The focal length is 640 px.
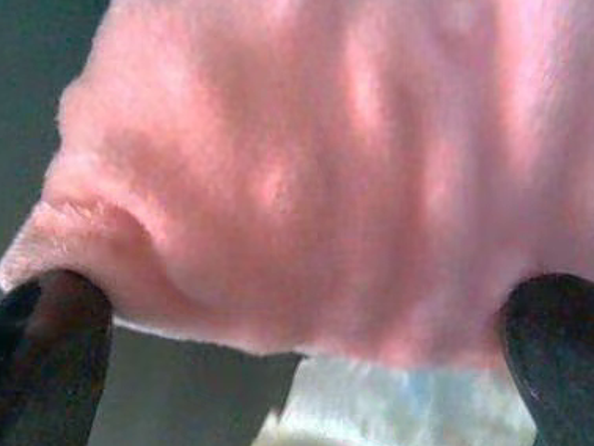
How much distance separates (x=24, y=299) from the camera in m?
0.082

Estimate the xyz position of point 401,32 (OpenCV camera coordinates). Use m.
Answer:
(0.014, -0.026, 0.089)

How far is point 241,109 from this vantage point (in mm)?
90

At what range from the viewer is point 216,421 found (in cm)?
16.9

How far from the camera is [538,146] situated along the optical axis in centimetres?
9.0

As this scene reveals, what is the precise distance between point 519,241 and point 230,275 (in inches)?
1.68

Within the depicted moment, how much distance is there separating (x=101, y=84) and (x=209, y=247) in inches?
1.11

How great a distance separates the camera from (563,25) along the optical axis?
0.282 ft

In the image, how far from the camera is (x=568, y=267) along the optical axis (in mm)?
98

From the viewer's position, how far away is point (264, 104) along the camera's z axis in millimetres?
90

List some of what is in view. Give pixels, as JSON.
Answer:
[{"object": "small white care label", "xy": [393, 437]}]

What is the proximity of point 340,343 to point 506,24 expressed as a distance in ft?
0.176

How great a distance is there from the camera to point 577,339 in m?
0.082

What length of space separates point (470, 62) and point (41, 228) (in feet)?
0.212

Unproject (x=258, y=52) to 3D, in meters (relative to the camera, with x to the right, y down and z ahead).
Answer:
(-0.005, -0.023, 0.090)
